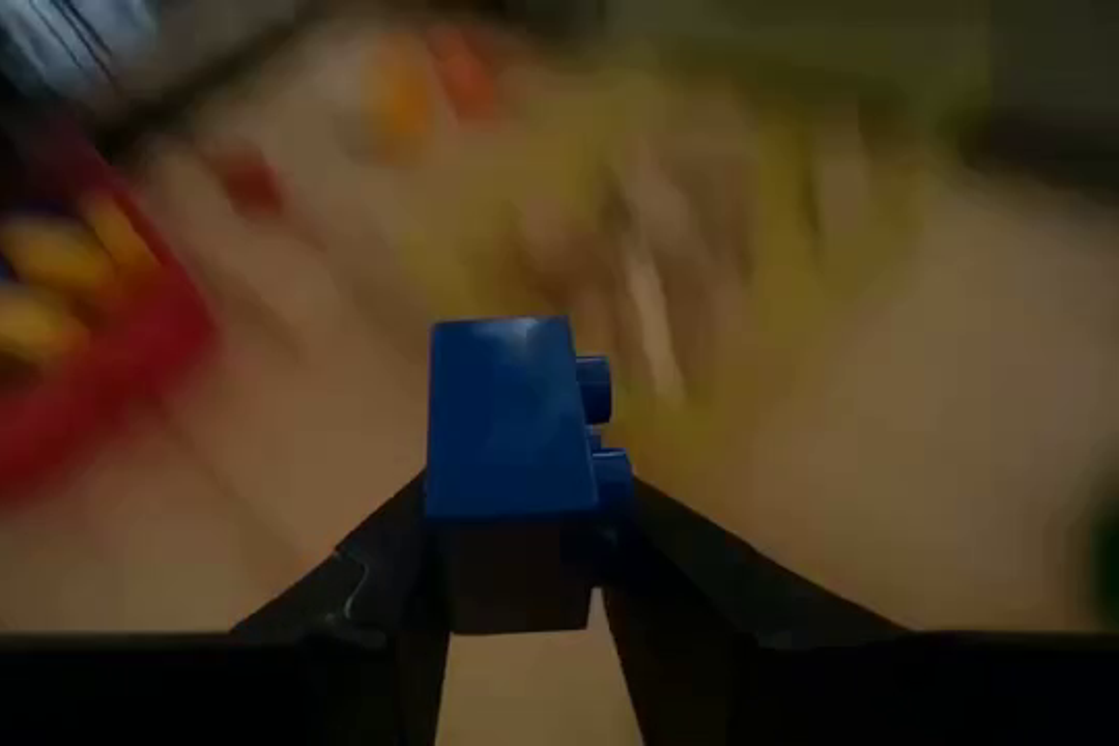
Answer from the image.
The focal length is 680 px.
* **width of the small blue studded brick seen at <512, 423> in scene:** 1 inch
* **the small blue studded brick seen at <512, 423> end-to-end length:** 2 inches
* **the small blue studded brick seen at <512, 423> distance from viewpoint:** 3 inches
